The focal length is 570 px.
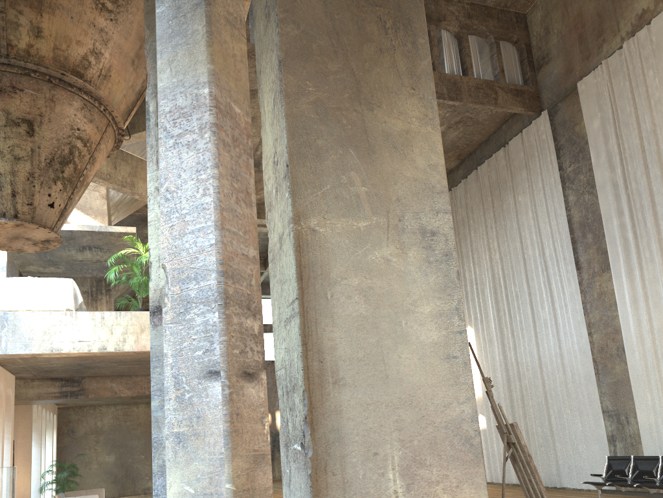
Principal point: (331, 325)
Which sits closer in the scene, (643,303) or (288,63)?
(288,63)

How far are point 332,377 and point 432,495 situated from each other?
35.1 inches

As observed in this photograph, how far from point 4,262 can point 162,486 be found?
13.5 meters

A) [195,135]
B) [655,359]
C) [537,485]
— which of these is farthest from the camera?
[655,359]

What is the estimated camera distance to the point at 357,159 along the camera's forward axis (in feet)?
11.7

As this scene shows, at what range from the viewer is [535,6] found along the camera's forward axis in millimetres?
13878

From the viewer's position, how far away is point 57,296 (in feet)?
33.6

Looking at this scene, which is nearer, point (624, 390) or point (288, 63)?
point (288, 63)

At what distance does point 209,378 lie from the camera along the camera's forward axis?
2277 mm

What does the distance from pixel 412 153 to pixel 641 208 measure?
9030 millimetres

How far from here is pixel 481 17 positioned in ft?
44.9

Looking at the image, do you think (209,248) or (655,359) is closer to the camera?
(209,248)

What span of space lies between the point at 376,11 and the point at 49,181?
3.33 metres

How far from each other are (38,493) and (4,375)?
17.4ft

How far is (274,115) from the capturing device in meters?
3.68

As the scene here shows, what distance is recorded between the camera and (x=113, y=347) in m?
9.75

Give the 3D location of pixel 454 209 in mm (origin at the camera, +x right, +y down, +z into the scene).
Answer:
(3701, -3484, 17072)

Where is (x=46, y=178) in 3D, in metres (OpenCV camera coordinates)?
(-2.62, -1.35, 5.23)

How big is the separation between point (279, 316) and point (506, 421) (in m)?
1.60

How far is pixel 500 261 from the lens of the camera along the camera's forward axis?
15.0 m

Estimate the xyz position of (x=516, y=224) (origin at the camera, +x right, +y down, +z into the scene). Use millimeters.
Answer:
(4640, -2557, 14283)

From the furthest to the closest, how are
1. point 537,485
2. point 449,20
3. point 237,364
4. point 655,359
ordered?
point 449,20 → point 655,359 → point 537,485 → point 237,364

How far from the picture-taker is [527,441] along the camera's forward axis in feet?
46.1
